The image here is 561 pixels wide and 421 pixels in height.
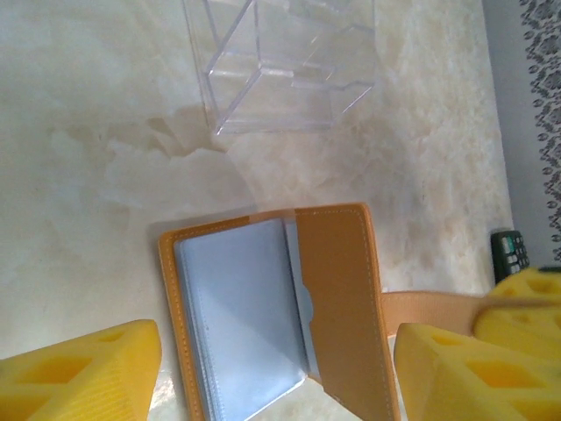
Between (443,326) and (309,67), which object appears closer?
(443,326)

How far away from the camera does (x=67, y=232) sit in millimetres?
140

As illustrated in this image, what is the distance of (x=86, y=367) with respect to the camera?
6.7cm

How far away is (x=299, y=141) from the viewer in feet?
0.783

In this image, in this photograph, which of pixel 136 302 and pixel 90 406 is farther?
pixel 136 302

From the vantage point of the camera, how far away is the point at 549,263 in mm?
600

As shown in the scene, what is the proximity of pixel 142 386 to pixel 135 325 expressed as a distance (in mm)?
14

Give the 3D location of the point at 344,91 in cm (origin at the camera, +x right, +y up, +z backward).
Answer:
(5.7, 9.9, -28.1)

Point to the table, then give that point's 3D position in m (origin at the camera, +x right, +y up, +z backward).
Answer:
(88, 132), at (-0.081, 0.035, -0.149)

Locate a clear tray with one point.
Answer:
[289,60]

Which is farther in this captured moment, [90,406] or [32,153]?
[32,153]

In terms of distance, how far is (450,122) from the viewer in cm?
42.7

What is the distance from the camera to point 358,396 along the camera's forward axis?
0.157 metres

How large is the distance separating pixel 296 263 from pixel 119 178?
0.096 metres

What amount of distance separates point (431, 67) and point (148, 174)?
37.6 centimetres

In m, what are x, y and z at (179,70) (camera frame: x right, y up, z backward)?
(-0.050, 0.075, -0.181)

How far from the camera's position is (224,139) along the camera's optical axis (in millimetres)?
197

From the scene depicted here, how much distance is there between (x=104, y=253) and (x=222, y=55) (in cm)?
12.9

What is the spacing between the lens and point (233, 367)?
16.7cm
